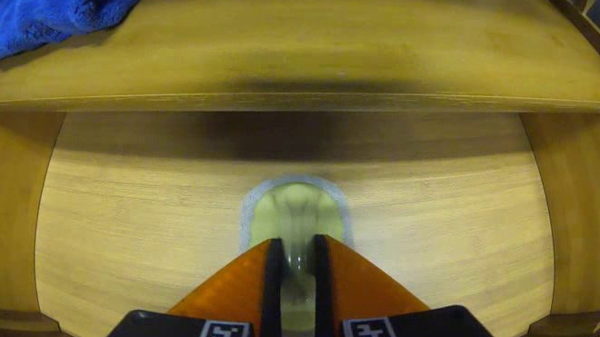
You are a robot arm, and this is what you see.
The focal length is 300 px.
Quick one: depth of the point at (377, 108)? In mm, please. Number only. 131
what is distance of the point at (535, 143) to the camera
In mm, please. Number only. 237
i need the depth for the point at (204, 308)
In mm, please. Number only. 87
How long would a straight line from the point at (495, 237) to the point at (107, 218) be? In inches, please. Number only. 13.4
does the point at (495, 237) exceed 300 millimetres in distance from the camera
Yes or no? No
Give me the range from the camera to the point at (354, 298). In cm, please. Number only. 9.5
